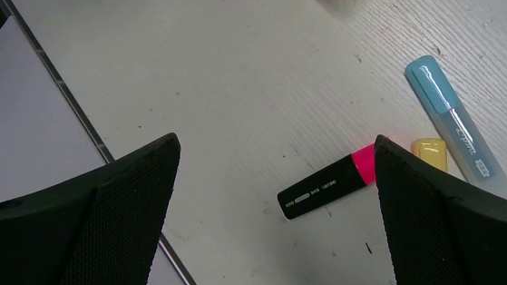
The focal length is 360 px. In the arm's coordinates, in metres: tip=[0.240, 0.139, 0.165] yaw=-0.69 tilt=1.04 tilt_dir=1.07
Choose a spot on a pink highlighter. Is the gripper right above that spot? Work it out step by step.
Pink highlighter: at (349, 174)
Where the gripper would land: (340, 145)
Error right in the picture ≈ 0.009 m
Error up in the picture ≈ -0.024 m
Picture right, in the arm's axes = (cos(yaw), sin(yaw)) = (cos(-0.69), sin(-0.69)) = (0.771, -0.637)
Picture up, in the arm's axes = (-sin(yaw), cos(yaw)) = (0.637, 0.771)
Move = error right * picture right + error up * picture up = 0.009 * (0.771, -0.637) + (-0.024) * (0.637, 0.771) = (-0.008, -0.024) m
Goal = tip + move = (0.240, 0.139) + (-0.008, -0.024) = (0.232, 0.115) m
Length of the move = sqrt((-0.008)^2 + (-0.024)^2) = 0.025 m
Lined up (within 0.02 m)? 0.025 >= 0.02, so no
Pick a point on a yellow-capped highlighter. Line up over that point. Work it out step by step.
Yellow-capped highlighter: at (430, 150)
Where the gripper would land: (340, 145)
Error right in the picture ≈ 0.068 m
Error up in the picture ≈ -0.004 m
Picture right, in the arm's axes = (cos(yaw), sin(yaw)) = (cos(-0.69), sin(-0.69)) = (0.771, -0.637)
Picture up, in the arm's axes = (-sin(yaw), cos(yaw)) = (0.637, 0.771)
Move = error right * picture right + error up * picture up = 0.068 * (0.771, -0.637) + (-0.004) * (0.637, 0.771) = (0.050, -0.046) m
Goal = tip + move = (0.240, 0.139) + (0.050, -0.046) = (0.290, 0.093) m
Length of the move = sqrt(0.050^2 + (-0.046)^2) = 0.068 m
Lined up to begin with (within 0.02 m)? 0.068 >= 0.02, so no
